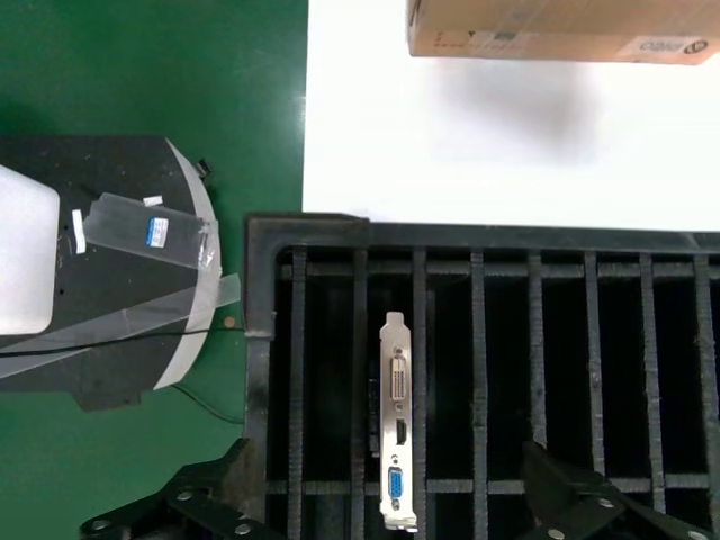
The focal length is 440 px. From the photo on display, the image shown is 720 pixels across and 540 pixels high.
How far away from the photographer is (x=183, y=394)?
1.080 m

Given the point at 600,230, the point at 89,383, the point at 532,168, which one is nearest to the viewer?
the point at 600,230

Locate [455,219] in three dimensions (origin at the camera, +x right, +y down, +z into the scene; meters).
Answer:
(0.089, -0.051, 0.425)

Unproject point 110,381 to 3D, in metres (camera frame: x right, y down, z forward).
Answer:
(-0.493, 0.214, 0.857)

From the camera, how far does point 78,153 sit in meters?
0.906

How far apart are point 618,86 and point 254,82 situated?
3.388ft

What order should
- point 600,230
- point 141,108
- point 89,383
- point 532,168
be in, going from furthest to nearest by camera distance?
point 141,108 > point 89,383 > point 532,168 > point 600,230

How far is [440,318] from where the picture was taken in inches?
15.02

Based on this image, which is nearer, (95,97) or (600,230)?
(600,230)

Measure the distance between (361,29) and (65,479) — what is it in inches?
47.28

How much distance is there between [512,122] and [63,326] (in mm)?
888

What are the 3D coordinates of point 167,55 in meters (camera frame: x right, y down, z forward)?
(-0.553, -0.616, 1.236)

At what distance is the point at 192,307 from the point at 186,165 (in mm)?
316

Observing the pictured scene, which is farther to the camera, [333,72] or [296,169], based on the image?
[296,169]

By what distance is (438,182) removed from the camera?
1.404ft

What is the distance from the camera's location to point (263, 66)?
124.3 centimetres

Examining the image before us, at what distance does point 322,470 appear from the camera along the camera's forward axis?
299mm

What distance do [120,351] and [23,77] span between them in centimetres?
91.3

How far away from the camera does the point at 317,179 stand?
42.3 cm

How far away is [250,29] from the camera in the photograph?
1.254 m

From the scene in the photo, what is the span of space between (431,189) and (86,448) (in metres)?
1.097

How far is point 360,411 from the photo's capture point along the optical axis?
0.271 metres

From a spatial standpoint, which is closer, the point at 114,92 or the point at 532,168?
the point at 532,168
